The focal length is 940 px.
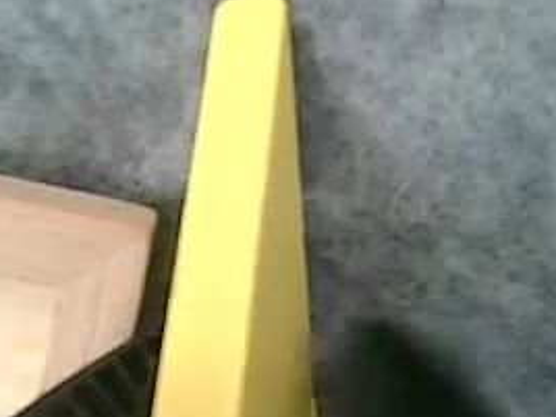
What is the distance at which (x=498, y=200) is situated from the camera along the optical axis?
12.7 centimetres

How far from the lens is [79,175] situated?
0.123 metres

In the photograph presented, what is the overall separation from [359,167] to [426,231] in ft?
0.042

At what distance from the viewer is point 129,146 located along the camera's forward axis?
12.2cm

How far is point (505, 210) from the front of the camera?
0.418 ft

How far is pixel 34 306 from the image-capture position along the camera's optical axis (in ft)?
0.404

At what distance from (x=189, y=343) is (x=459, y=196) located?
0.045 meters

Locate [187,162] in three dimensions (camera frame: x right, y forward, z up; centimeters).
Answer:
(-1.2, 12.3, 0.6)

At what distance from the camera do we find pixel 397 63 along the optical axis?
0.395 feet

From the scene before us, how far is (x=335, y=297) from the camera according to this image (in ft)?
0.428

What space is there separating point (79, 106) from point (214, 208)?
2.7 centimetres

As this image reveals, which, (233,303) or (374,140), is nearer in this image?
(233,303)

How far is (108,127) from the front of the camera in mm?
121

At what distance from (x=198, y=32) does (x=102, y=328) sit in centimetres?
4.0

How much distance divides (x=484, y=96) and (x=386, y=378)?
38 millimetres

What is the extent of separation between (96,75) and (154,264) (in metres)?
0.027

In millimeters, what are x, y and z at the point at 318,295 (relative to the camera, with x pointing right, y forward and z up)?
(6, 130, -12)

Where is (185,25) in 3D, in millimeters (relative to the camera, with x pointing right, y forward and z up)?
(-12, 118, 23)

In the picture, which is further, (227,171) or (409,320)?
(409,320)

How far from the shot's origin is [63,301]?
0.122 m
